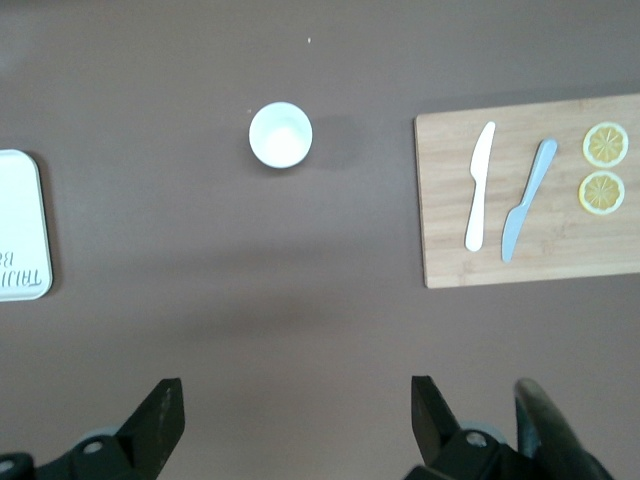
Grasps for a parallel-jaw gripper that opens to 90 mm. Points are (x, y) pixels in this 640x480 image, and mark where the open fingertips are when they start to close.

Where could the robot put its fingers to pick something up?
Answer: [[259, 163], [311, 117]]

